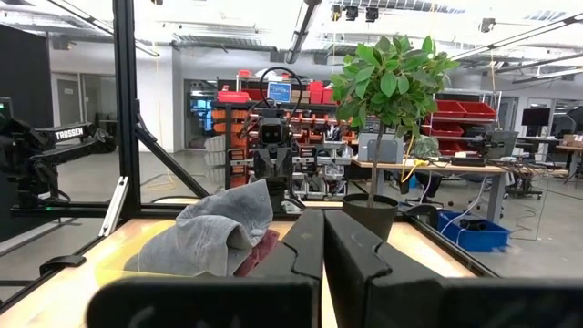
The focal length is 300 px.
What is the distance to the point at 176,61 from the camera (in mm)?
5059

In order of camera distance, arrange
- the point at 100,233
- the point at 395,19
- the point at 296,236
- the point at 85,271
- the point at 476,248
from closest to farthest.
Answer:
1. the point at 296,236
2. the point at 85,271
3. the point at 100,233
4. the point at 476,248
5. the point at 395,19

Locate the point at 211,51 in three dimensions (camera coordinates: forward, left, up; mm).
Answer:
(5088, 1418, 1996)

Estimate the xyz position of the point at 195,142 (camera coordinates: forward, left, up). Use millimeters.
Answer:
(5204, 1738, 411)

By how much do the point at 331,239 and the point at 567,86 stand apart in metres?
6.922

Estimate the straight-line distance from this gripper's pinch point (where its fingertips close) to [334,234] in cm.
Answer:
2.9

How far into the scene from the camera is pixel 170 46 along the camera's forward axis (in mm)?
4991

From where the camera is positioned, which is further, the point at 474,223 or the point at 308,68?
the point at 308,68

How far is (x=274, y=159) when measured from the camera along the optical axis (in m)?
0.587

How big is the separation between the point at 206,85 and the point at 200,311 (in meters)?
5.509

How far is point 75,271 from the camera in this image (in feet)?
1.648

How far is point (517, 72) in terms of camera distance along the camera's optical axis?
4984 mm

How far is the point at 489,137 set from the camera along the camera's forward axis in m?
2.910

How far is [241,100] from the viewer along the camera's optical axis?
2.774m

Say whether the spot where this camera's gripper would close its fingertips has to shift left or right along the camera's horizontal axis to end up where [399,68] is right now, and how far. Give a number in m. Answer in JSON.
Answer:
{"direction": "right", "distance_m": 0.176}

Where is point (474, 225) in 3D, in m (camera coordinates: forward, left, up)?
(2.622, -1.640, -0.541)

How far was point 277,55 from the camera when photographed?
5.088 metres

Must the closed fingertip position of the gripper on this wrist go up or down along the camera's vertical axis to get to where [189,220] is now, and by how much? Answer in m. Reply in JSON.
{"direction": "down", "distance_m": 0.059}

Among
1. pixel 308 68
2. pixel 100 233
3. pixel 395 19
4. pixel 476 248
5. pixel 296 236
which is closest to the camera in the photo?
pixel 296 236

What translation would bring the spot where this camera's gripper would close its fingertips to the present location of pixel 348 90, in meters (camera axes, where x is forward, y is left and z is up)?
(0.433, -0.092, 0.158)

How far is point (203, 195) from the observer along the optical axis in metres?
0.805

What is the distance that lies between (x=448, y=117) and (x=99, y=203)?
3.908m

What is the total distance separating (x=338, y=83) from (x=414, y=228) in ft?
1.422

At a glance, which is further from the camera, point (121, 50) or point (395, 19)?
point (395, 19)

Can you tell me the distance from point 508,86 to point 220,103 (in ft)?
16.499

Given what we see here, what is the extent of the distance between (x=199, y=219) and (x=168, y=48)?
541.6cm
